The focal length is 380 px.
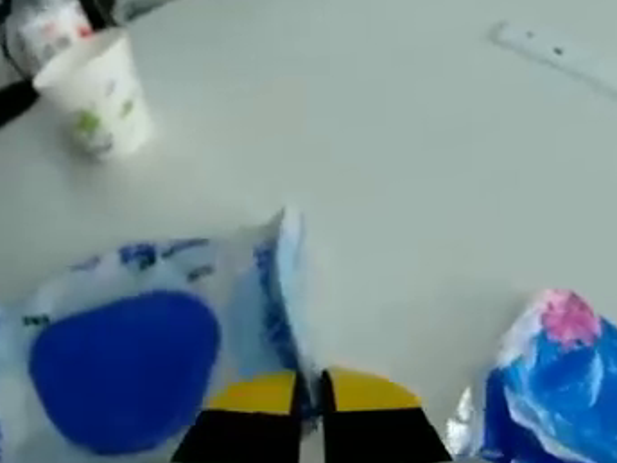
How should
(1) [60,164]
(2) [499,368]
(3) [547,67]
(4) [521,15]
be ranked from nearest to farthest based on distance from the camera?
1. (2) [499,368]
2. (3) [547,67]
3. (1) [60,164]
4. (4) [521,15]

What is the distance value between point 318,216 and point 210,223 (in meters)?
0.06

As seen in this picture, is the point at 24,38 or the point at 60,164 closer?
the point at 24,38

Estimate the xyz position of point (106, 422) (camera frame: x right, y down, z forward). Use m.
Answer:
(-0.087, 0.086, 0.135)

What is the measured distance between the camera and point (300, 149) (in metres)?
0.22

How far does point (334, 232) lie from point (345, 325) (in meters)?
0.05

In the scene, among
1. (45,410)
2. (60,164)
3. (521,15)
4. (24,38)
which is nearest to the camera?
(45,410)

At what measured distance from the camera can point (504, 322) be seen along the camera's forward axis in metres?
0.14

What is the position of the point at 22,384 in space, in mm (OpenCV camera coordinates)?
(-152, 87, 150)

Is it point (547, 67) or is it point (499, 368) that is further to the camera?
point (547, 67)

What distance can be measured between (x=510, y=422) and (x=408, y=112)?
0.19 m

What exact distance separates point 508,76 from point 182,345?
0.27 metres

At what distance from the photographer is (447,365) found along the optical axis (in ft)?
0.46

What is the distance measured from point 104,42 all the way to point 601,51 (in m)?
0.42

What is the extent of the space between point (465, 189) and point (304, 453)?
147mm

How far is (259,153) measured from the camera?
228 millimetres

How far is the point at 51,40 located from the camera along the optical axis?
0.20 m

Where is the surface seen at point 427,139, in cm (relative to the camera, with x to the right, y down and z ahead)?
(7.1, -5.3, 21.2)

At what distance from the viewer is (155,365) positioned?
14.9 cm

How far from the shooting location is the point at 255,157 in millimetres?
226

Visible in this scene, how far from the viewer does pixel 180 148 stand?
24.4cm

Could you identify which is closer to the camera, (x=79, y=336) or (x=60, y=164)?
(x=79, y=336)

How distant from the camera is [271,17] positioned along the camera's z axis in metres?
0.35
